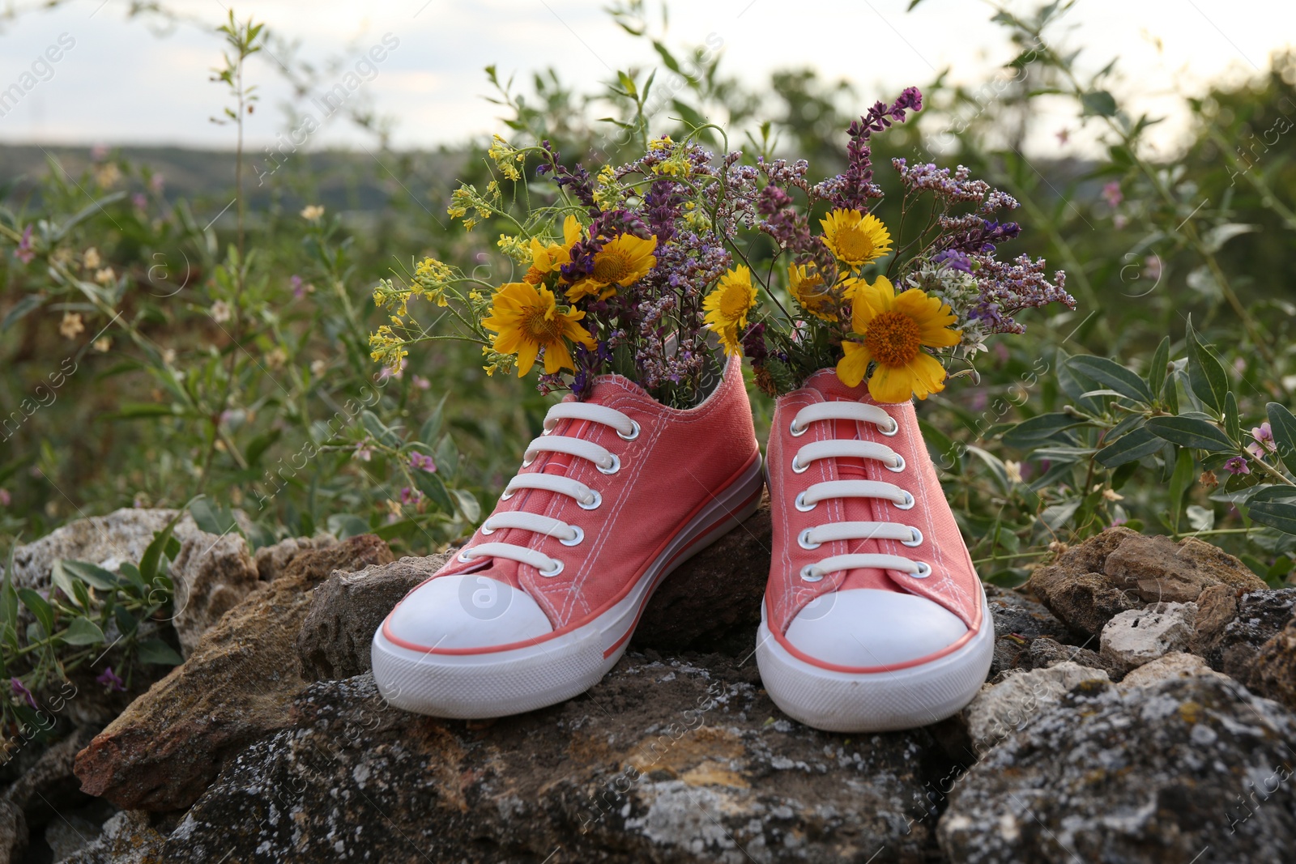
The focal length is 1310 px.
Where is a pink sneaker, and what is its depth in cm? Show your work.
Pixel: (570, 552)
Endpoints: (403, 708), (745, 393)
Apparent size = sqrt((745 - 403)**2 + (708 - 393)**2) = 465 px
Actual size ~ 21.2 cm
Distance = focal length * actual size / apparent size = 1310 * 21.2 / 465 = 59.7 cm
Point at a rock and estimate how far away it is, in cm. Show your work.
Pixel: (217, 692)
Endpoints: (110, 801), (369, 534)
Apparent size = sqrt((369 - 110)**2 + (801 - 534)**2) = 372 px
Actual size ~ 18.2 cm
Distance = focal length * actual size / apparent size = 1310 * 18.2 / 372 = 64.1 cm
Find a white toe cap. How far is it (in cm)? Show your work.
Pixel: (872, 627)
Endpoints: (787, 630), (965, 626)
Apparent size = sqrt((965 - 787)**2 + (630 - 626)**2) = 178 px
Actual size ~ 7.3 cm
Distance = focal length * actual size / apparent size = 1310 * 7.3 / 178 = 53.7 cm
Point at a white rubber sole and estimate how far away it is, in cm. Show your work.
Pixel: (557, 653)
Endpoints: (398, 708), (760, 501)
Apparent size = sqrt((760 - 398)**2 + (708 - 501)**2) = 417 px
Actual size ~ 17.6 cm
Distance = focal length * actual size / apparent size = 1310 * 17.6 / 417 = 55.3 cm
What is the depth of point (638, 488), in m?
0.615
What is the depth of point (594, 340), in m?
0.627
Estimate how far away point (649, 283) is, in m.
0.619
